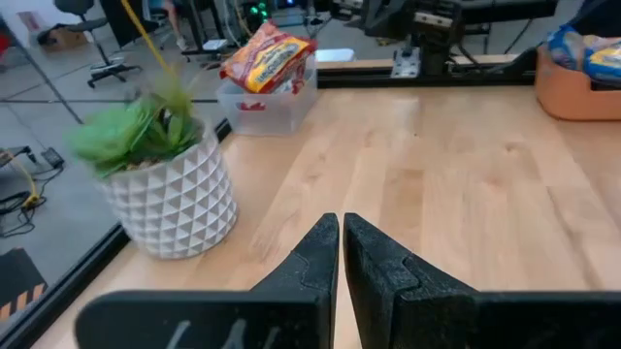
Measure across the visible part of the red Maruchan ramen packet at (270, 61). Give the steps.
Real size ≈ 11.6 cm
Edges: (240, 49), (302, 74)
Size in the image = sqrt((302 - 240)^2 + (74 - 49)^2) = 67 px
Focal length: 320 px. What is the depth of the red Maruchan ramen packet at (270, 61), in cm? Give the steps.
Distance = focal length * real size / size in the image = 320 * 11.6 / 67 = 55.4 cm
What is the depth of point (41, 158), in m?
2.55
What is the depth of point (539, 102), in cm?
52.9
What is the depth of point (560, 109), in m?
0.47
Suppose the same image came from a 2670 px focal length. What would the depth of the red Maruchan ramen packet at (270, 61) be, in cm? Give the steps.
Distance = focal length * real size / size in the image = 2670 * 11.6 / 67 = 462.3 cm
